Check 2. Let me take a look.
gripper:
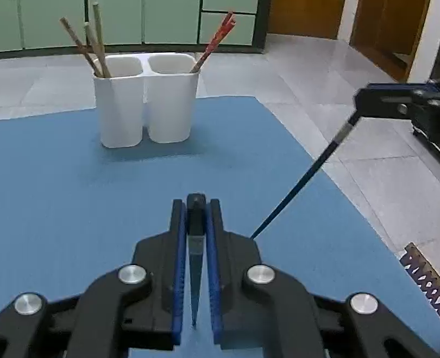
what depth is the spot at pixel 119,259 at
35.4 cm
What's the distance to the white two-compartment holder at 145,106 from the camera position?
49.0 cm
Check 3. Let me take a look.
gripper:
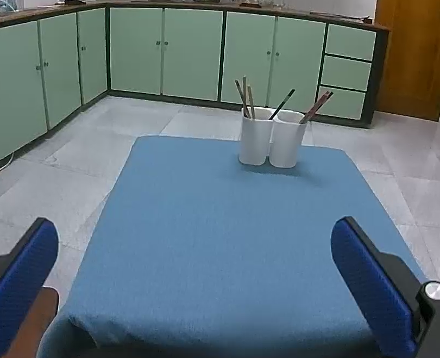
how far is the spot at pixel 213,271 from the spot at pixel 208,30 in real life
212.7 cm
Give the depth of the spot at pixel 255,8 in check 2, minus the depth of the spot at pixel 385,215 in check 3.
132.8 cm
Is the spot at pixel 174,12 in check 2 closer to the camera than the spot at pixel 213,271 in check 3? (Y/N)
N
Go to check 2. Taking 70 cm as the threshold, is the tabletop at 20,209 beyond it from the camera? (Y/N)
N
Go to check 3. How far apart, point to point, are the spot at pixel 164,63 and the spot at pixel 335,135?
141.0 cm
